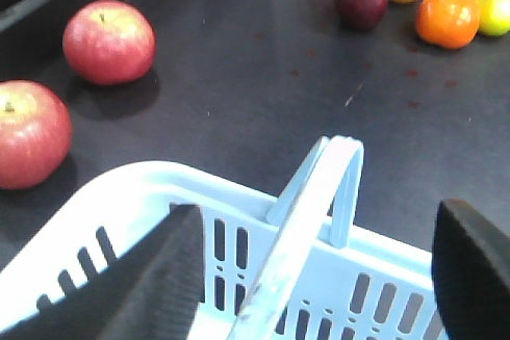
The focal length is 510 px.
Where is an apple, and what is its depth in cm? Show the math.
Position in the image: (35, 124)
Edges: (35, 82), (35, 184)
Apparent size = 184 - 82 = 102 px
Physical size ~ 9.4 cm
Depth = focal length * physical size / apparent size = 510 * 9.4 / 102 = 47.0 cm
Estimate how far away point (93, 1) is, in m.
0.669
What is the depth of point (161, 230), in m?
0.099
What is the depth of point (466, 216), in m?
0.107
